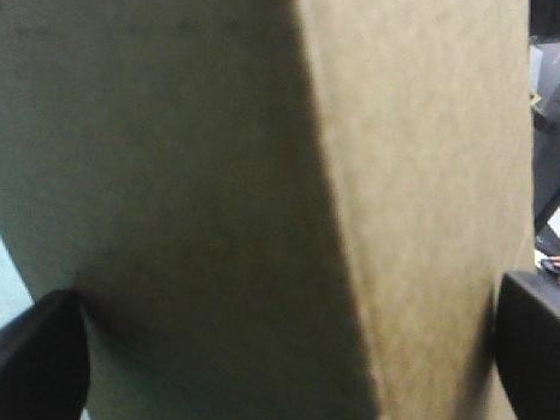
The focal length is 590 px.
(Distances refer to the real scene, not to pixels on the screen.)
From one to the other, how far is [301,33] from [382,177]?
2.3 cm

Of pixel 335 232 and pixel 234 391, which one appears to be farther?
pixel 234 391

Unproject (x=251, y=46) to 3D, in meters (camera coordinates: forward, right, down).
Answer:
(0.059, -0.003, -0.017)

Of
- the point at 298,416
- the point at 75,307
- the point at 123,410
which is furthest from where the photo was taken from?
the point at 123,410

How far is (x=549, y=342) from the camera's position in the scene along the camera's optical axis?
3.93 inches

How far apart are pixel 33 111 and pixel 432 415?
0.079 metres

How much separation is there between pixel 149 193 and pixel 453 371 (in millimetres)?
59

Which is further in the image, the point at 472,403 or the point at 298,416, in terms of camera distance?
the point at 472,403

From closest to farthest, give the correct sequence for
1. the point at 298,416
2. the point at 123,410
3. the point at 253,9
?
1. the point at 253,9
2. the point at 298,416
3. the point at 123,410

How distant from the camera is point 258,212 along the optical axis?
0.234 feet

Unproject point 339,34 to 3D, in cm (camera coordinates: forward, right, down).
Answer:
(6.2, 0.6, -1.9)

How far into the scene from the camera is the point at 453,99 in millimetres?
92

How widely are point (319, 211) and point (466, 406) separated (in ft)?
0.217

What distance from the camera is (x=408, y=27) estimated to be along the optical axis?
0.075 m

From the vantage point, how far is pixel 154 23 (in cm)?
6.6

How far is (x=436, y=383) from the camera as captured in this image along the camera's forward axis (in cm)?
9.6

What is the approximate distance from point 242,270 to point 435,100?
3.7 cm

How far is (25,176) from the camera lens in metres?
0.110

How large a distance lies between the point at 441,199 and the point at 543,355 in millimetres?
34

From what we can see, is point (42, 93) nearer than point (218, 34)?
No

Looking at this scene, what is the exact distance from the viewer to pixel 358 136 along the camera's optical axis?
0.067m

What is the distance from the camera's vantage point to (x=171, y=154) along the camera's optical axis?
0.076 m

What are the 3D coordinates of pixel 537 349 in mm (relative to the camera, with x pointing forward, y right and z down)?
(104, 44, 24)
